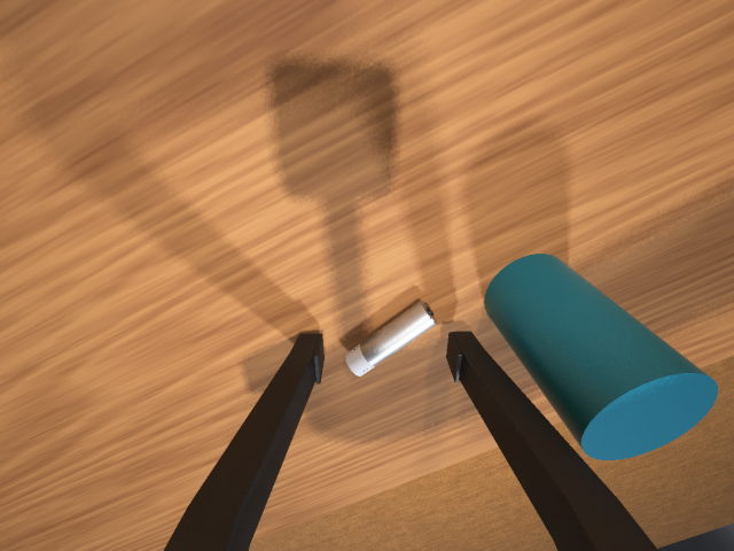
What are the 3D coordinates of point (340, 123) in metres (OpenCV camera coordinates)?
(-0.010, -0.056, 0.125)

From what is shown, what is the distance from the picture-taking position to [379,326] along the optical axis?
0.589ft

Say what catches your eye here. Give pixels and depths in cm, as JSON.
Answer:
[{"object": "cylinder", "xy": [595, 361], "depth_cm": 11.6}, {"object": "battery", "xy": [390, 339], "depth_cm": 16.8}]

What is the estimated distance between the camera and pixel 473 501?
209.3 cm

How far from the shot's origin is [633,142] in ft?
0.475

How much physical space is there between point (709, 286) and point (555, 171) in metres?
0.139

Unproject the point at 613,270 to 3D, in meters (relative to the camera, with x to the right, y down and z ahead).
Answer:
(0.132, -0.003, 0.181)

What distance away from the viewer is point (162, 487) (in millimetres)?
228

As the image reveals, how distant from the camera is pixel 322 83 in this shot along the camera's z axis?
118 millimetres

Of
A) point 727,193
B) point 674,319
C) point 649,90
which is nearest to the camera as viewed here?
point 649,90

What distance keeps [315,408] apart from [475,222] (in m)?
0.143

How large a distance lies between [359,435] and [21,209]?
20.8cm

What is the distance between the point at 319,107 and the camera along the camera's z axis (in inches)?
4.78

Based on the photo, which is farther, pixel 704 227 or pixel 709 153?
pixel 704 227

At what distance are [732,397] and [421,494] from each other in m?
1.802

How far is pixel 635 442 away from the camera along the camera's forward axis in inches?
4.80

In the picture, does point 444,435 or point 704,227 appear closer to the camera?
point 704,227

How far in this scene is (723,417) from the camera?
6.445 feet
